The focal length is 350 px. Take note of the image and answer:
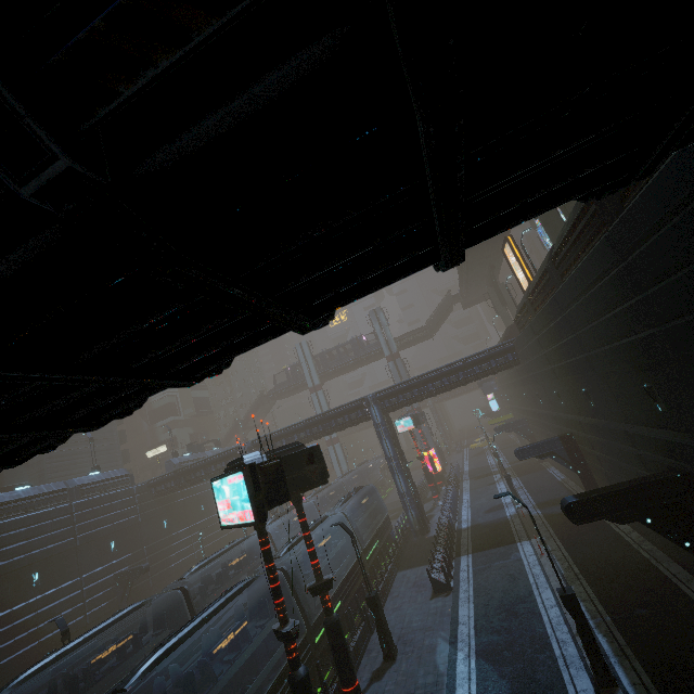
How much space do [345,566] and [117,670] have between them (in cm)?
1182

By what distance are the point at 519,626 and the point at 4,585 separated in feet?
110

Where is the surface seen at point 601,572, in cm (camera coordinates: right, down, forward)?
(1136, 1005, 1550)

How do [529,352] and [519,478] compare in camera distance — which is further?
[519,478]

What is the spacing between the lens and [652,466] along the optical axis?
12.6 meters

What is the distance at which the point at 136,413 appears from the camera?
7256 cm

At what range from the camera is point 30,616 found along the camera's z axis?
2517 centimetres

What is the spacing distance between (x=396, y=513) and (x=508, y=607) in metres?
28.7

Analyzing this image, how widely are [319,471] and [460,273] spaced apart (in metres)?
38.7

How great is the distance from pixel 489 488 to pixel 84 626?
36.9 m

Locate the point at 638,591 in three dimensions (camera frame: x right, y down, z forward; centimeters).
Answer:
(1134, 952, 1352)

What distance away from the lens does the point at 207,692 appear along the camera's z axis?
432 inches

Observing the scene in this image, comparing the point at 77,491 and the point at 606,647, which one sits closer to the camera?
the point at 606,647

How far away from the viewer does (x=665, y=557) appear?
14914 mm

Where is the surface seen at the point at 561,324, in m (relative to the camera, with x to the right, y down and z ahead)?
(9.59, -1.00, 15.54)

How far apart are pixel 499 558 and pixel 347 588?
348 inches

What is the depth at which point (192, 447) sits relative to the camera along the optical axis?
1957 inches

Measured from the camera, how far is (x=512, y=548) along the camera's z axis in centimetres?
2067

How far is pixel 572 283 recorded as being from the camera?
12.7m

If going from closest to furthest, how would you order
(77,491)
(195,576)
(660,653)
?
1. (660,653)
2. (77,491)
3. (195,576)

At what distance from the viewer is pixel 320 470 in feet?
40.6

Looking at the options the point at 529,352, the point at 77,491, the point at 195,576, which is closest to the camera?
the point at 529,352
